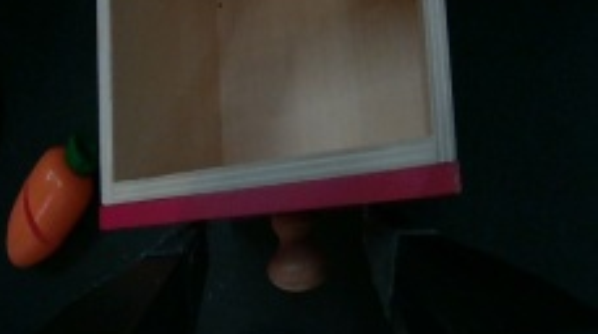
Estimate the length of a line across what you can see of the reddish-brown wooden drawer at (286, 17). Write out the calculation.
Physical span ≈ 10.5 cm
Endpoints: (97, 36), (446, 2)
Span in the image = sqrt((446 - 97)^2 + (36 - 2)^2) = 351 px
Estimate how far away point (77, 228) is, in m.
0.249
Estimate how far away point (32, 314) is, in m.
0.260
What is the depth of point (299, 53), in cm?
19.6
